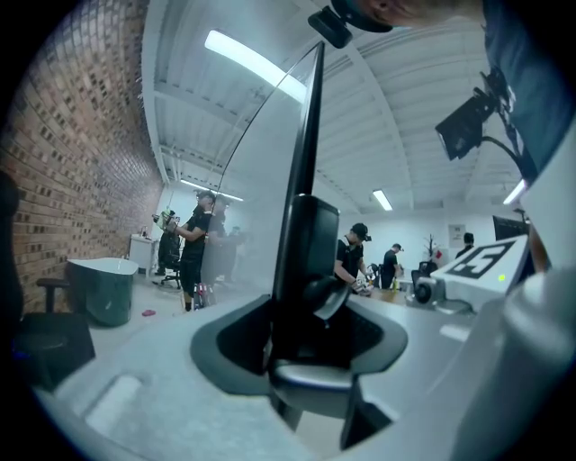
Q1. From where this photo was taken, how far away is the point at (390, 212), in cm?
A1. Roughly 292.3 cm

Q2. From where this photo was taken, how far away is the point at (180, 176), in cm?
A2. Roughly 266.9 cm

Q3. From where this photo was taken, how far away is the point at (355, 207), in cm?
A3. Roughly 330.9 cm

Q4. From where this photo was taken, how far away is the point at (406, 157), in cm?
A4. Roughly 147.3 cm

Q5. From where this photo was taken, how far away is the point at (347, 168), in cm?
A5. Roughly 210.6 cm

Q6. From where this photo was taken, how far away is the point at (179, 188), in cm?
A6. Roughly 268.1 cm

